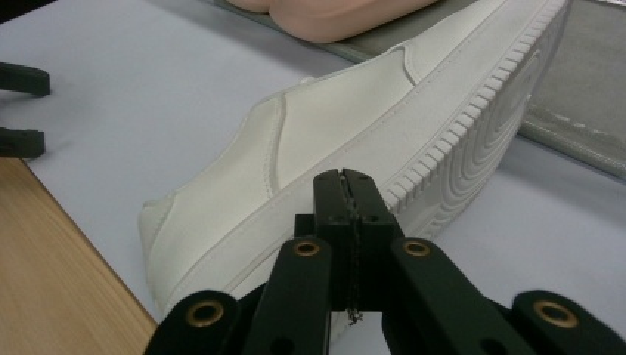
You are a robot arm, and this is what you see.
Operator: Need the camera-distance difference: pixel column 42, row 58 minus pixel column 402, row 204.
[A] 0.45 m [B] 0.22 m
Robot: [B]
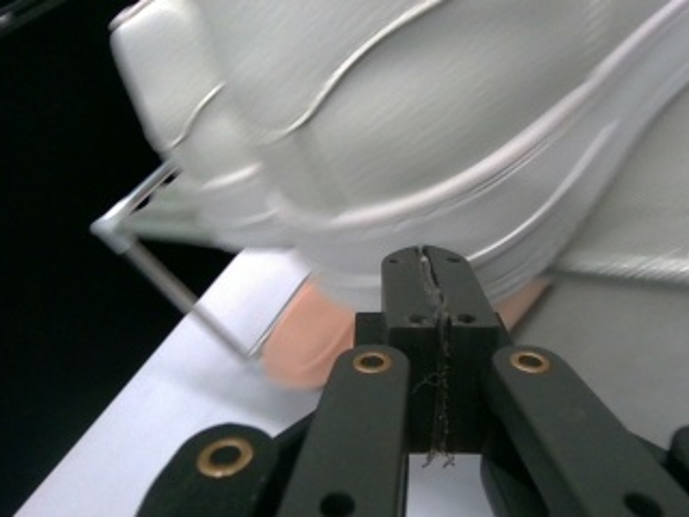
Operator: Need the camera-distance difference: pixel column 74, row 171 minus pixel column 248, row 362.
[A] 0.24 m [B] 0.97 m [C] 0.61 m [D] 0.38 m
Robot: [C]
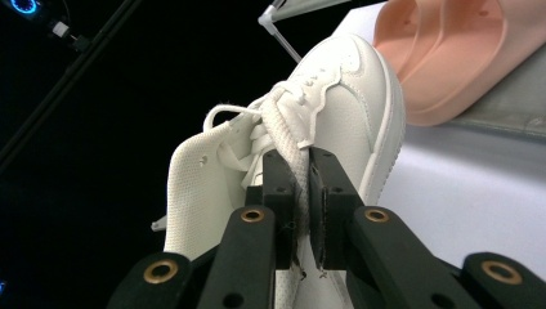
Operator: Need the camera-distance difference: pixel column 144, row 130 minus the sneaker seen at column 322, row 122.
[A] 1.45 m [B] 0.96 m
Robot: [B]
